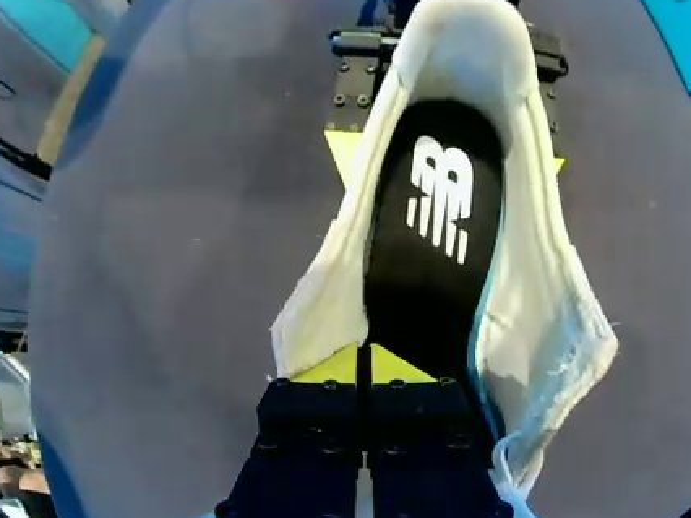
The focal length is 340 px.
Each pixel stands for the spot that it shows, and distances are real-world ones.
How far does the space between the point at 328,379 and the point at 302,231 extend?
0.12 m

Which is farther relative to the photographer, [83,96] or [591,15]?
[83,96]

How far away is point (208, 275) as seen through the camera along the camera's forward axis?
20.8cm

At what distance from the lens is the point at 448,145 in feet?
0.44

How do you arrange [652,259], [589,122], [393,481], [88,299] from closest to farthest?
[393,481]
[652,259]
[589,122]
[88,299]

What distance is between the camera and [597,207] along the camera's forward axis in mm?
174

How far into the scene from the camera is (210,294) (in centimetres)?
20.6

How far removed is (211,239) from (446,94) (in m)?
0.17

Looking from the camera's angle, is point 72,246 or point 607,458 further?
point 72,246

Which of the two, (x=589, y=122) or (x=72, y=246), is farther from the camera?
(x=72, y=246)

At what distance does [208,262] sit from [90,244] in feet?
0.43

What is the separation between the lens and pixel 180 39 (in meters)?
0.25

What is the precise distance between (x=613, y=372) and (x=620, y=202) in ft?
0.37

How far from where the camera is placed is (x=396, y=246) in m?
0.14

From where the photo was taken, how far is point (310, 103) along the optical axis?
0.22 meters

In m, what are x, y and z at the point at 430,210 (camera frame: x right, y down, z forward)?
(0.035, -0.020, 0.137)

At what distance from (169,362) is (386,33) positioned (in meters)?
0.24

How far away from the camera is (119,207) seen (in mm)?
231

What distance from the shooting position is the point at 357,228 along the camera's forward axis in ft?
0.35

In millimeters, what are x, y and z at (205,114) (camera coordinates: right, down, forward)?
(-110, -108, 230)

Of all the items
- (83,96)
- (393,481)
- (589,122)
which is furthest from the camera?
(83,96)

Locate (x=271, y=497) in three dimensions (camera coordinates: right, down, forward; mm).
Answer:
(-16, 49, 57)

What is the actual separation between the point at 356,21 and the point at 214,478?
0.35 meters
